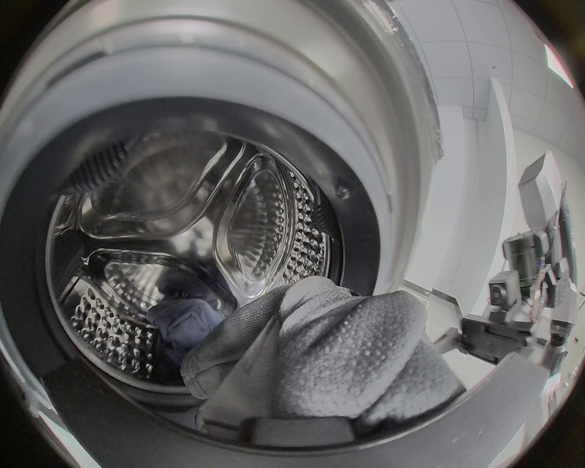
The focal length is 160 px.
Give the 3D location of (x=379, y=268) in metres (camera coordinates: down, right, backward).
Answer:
(0.033, 0.080, -0.131)

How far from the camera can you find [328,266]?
211 mm

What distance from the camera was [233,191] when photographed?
316 mm

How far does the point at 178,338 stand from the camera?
0.20 meters

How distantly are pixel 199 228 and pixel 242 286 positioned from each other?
19.7cm

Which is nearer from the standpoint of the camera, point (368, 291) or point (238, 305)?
point (368, 291)

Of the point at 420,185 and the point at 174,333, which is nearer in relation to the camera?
the point at 420,185

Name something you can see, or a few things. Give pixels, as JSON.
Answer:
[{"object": "narrow white pillar", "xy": [502, 170]}, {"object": "plain white wall", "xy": [453, 201]}]

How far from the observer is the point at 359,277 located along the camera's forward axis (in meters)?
0.15

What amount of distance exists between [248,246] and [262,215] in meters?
0.09

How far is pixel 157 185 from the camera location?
0.23 meters

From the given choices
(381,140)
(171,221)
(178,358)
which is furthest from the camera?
(171,221)

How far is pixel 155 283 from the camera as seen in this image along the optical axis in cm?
29.1

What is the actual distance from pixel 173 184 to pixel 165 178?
0.064 ft

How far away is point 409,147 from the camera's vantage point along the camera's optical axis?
0.371 feet

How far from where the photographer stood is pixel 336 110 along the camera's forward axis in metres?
0.06

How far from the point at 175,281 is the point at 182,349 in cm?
17.6

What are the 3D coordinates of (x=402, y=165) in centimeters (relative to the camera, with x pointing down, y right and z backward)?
(-6.1, 9.9, -11.7)
